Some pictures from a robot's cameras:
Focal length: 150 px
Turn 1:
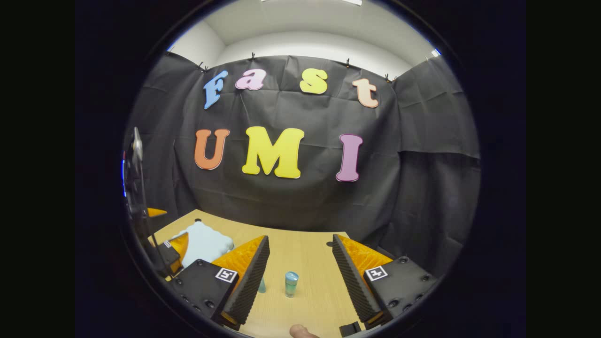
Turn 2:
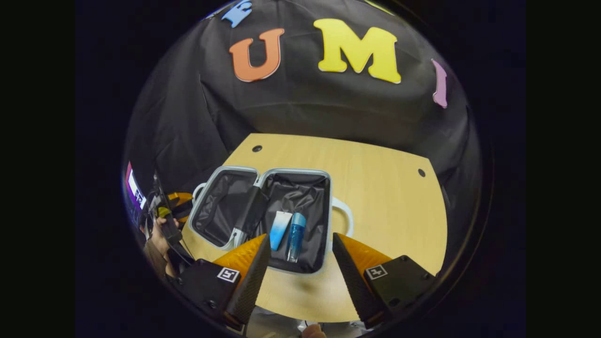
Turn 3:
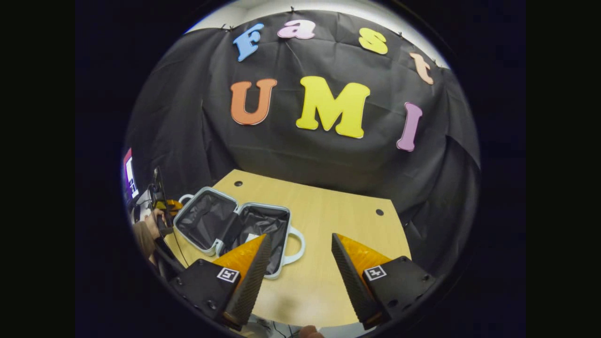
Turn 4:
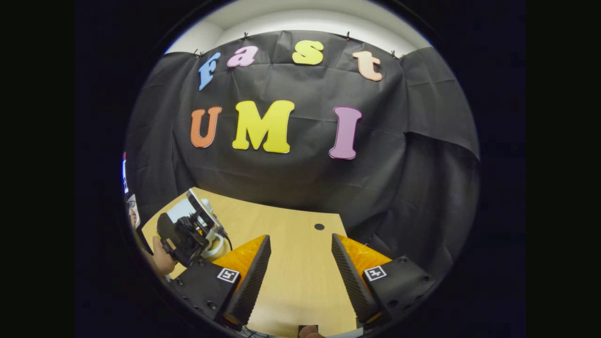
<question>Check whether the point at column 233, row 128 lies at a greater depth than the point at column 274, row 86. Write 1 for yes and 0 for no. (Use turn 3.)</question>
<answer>1</answer>
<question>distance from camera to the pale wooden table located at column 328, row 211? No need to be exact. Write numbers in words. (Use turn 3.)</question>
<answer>sixty-eight centimetres</answer>
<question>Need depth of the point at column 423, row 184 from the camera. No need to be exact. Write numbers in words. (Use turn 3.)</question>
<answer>seventy-five centimetres</answer>
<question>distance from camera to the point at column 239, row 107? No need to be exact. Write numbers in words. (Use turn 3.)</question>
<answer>seventy-eight centimetres</answer>
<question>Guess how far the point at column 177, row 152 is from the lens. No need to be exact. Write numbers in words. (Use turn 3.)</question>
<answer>seventy-one centimetres</answer>
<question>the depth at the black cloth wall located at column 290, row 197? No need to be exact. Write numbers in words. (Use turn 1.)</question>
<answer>eighty-three centimetres</answer>
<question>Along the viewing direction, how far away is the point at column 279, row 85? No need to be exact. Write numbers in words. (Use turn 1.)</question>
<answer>eighty-one centimetres</answer>
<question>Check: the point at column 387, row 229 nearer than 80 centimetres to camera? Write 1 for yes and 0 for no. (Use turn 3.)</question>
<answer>1</answer>
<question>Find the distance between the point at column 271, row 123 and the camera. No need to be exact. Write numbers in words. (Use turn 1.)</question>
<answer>eighty-one centimetres</answer>
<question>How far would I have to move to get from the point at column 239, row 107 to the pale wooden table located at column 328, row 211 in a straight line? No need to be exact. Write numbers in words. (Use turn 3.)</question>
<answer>eighty-six centimetres</answer>
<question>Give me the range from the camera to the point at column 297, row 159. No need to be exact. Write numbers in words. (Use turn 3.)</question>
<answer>eighty-three centimetres</answer>
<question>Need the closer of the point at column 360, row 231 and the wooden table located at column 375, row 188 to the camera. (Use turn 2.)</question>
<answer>the point at column 360, row 231</answer>
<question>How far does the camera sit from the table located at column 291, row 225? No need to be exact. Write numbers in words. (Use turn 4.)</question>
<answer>seventy-one centimetres</answer>
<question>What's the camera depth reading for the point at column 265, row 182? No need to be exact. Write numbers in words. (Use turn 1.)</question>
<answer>eighty-two centimetres</answer>
